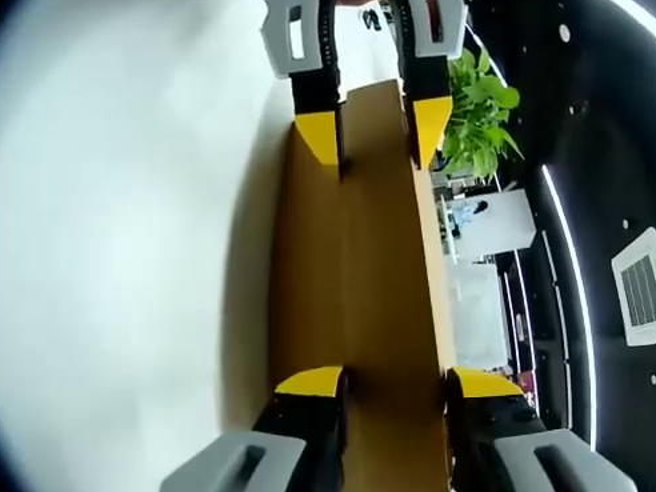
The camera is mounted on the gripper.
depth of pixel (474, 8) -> about 317.8 centimeters
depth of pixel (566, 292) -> about 333.7 centimeters
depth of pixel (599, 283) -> about 222.5 centimeters
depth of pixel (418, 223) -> about 12.5 centimeters
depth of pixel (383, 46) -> about 83.7 centimeters
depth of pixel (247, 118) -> about 17.3 centimeters
